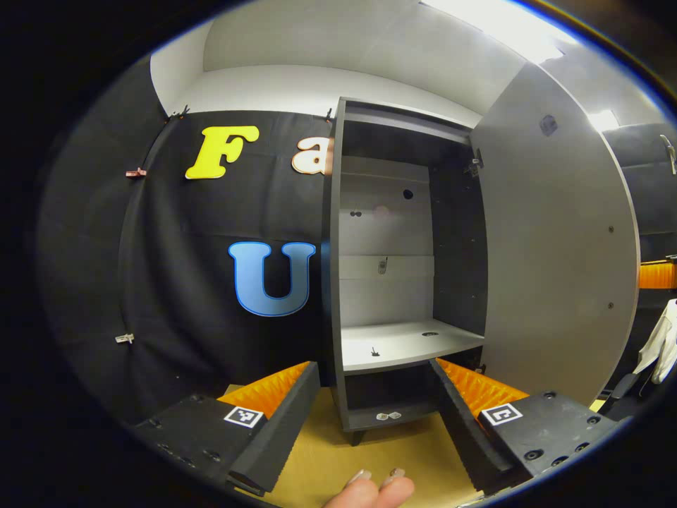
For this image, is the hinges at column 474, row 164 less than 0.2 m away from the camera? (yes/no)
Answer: No.
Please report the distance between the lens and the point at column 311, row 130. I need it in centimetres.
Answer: 91.8
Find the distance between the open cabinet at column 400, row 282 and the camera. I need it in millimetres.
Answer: 697
